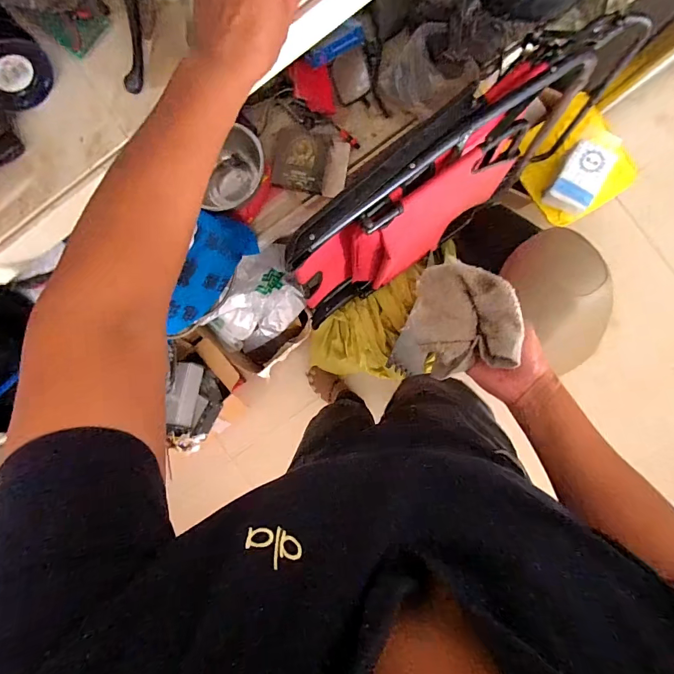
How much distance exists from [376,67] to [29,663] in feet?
3.586

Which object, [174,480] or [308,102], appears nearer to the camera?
[308,102]

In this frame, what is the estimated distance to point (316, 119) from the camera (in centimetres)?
91.1

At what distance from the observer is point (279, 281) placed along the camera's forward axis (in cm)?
114.0

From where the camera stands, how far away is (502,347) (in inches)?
17.39

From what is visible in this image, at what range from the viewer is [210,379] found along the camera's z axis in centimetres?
121.7

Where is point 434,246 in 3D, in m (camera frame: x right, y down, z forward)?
(0.279, -0.262, 1.157)

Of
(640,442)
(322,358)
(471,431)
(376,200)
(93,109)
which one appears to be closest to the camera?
(93,109)

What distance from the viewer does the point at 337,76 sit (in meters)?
0.893

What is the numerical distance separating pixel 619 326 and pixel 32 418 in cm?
193.3

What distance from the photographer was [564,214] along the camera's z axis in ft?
3.994

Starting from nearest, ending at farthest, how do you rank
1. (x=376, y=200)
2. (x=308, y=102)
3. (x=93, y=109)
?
(x=93, y=109) → (x=376, y=200) → (x=308, y=102)

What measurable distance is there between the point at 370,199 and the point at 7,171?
52.2 centimetres

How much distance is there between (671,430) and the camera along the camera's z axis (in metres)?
1.734

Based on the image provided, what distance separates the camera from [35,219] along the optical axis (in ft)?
1.351

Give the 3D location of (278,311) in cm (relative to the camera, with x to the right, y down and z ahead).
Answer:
(-17.6, -7.7, 116.3)

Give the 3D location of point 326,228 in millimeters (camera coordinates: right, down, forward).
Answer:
(-20, -192, 691)

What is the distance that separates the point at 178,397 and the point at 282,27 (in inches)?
39.42

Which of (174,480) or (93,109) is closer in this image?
(93,109)

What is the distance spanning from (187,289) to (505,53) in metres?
0.894

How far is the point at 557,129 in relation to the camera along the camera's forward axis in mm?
1251

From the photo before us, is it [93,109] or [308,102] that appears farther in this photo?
[308,102]

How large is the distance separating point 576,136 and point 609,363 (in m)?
0.982
